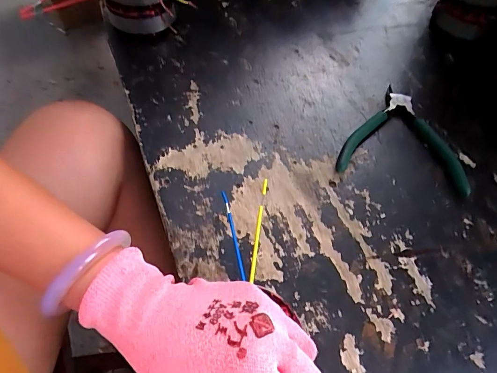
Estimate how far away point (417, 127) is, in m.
0.39
